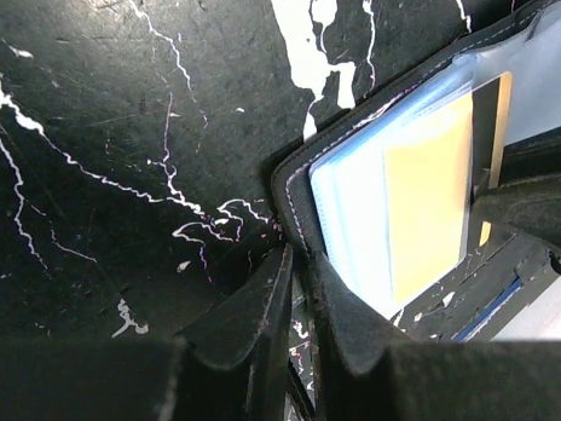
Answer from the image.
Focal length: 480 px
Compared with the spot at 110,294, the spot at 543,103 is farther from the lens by 72 millimetres.
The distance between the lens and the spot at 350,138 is 133 millimetres.
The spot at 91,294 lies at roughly 114 millimetres from the camera.
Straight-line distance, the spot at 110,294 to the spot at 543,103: 179 millimetres.
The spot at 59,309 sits 111 millimetres from the camera.
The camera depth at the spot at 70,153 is 93 millimetres.
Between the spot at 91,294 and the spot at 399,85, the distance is 101 millimetres.
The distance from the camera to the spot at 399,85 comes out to 138 millimetres.
